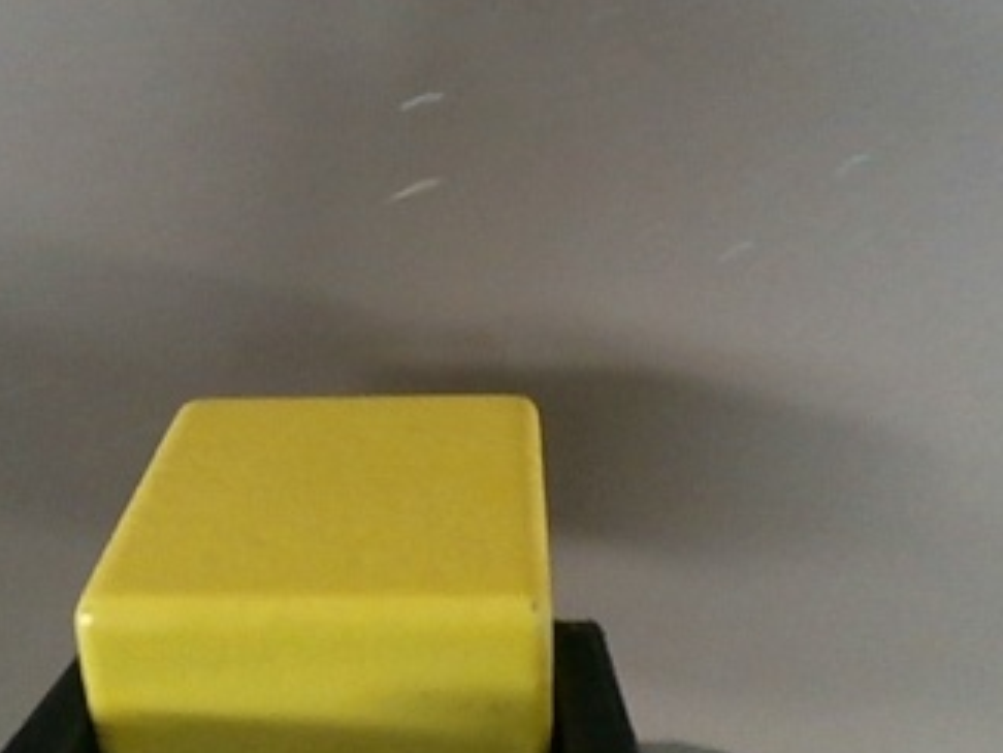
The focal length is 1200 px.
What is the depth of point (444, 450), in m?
0.155
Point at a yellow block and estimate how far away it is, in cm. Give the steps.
Position in the image: (314, 615)
Edges: (85, 678), (549, 678)
Span in pixels = 549 - 85 = 464 px
Real span ≈ 4.9 cm
Depth = focal length × real span / span in pixels = 1200 × 4.9 / 464 = 12.7 cm
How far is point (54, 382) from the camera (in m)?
0.216
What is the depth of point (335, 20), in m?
0.179
